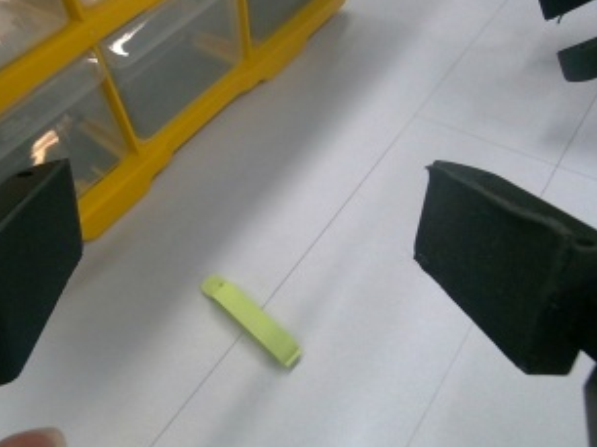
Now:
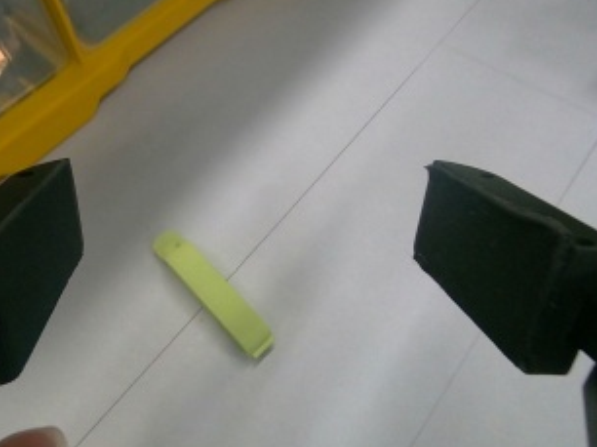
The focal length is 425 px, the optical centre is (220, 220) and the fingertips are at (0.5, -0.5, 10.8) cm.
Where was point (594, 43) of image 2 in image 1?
[537, 106]
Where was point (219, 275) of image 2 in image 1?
[255, 305]
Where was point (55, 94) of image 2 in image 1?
[119, 178]
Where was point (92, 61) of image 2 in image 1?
[146, 151]
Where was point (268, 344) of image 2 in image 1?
[296, 355]
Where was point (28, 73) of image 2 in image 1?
[99, 164]
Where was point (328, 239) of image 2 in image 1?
[339, 273]
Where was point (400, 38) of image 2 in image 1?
[382, 114]
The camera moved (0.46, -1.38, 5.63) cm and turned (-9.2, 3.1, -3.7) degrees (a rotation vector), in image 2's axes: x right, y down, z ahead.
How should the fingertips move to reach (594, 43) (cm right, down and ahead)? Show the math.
Match in image 1: (537, 106)
Lens distortion: small
Without the rotation = (537, 106) rotated by (9.2, -3.1, 3.7) degrees = (527, 56)
Shift in x = 527 - 594 = -67 px
Pixels from centre = 527 - 220 = 307 px
Depth = (focal length × move right - pixels from centre × move ahead) / shift = (425 × 0.46 - 307 × 5.63) / (-67) = (195.5 - 1728.41) / (-67) = -1532.91 / (-67) = 22.9 cm
Right of the camera ≈ 20.3 cm
Down from the camera ≈ -9.6 cm
Offset = (right, down, depth) - fingertips = (20.3, -9.6, 22.9) - (0.5, -0.5, 10.8) = (19.8, -9.1, 12.1) cm
Between the fingers? no
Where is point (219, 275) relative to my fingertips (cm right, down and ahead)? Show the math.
Match in image 1: (255, 305)
Lens distortion: small
Without the rotation = (255, 305) rotated by (9.2, -3.1, 3.7) degrees = (228, 237)
Shift in y = 237 - 275 = -38 px
Pixels from centre = 237 - 220 = 17 px
Depth = (focal length × move down - pixels from centre × move ahead) / shift = (425 × (-1.38) - 17 × 5.63) / (-38) = (-586.5 - 95.71) / (-38) = -682.21 / (-38) = 18.0 cm
Right of the camera = (x - centre x) × depth / focal length = (219 - 220) × 18.0 / 425 = 0.0 cm
Down from the camera = (y - centre y) × depth / focal length = (275 - 220) × 18.0 / 425 = 2.3 cm
Offset = (right, down, depth) - fingertips = (0.0, 2.3, 18.0) - (0.5, -0.5, 10.8) = (-0.5, 2.8, 7.2) cm
Between the fingers? no
